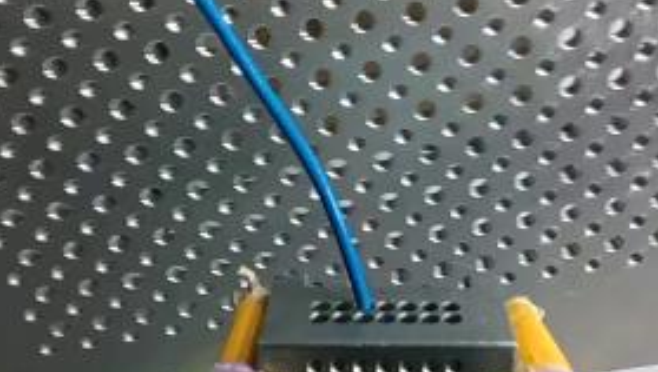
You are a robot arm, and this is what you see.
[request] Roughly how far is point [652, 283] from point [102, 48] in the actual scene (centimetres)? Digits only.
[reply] 24.9
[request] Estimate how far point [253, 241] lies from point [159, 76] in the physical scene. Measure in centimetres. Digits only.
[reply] 7.7
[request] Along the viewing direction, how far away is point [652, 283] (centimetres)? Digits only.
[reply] 30.9
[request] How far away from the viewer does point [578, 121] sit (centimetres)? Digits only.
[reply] 27.7
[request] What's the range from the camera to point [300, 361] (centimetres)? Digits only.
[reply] 10.5
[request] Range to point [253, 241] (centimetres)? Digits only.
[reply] 30.2
